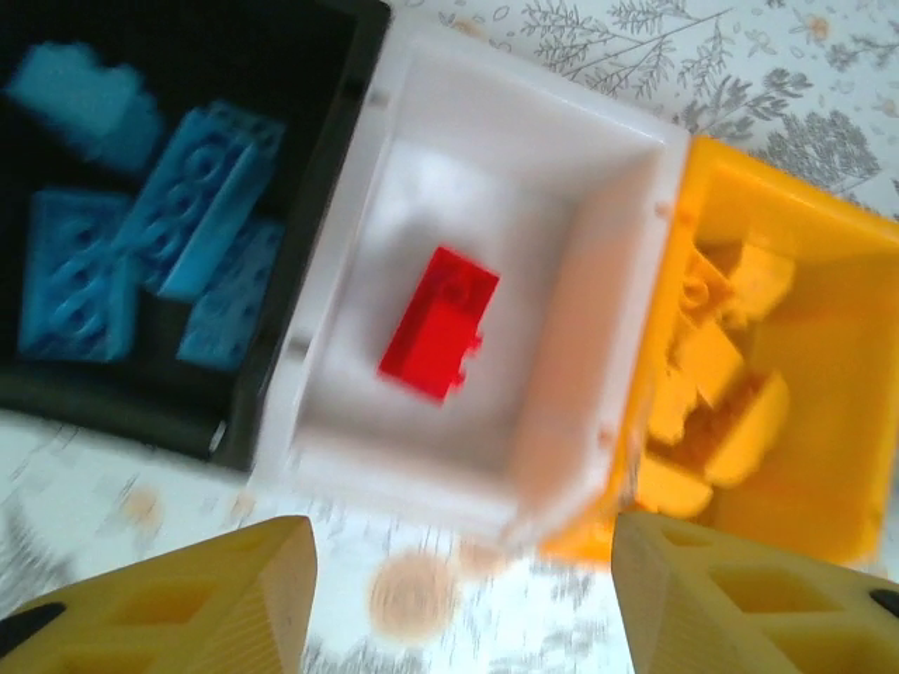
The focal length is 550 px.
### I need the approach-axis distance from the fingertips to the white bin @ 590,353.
0.122 m

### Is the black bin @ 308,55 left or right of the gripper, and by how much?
left 0.060 m

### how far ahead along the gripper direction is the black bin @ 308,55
0.172 m

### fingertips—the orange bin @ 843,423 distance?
0.222 m

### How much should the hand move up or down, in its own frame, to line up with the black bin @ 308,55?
up 0.079 m

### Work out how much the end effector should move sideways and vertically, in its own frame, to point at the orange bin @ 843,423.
right 0.169 m, down 0.066 m

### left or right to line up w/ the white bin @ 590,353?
right

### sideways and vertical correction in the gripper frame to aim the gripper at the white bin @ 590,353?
right 0.051 m, down 0.027 m

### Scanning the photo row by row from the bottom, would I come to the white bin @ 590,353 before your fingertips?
no

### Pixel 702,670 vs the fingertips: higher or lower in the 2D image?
lower

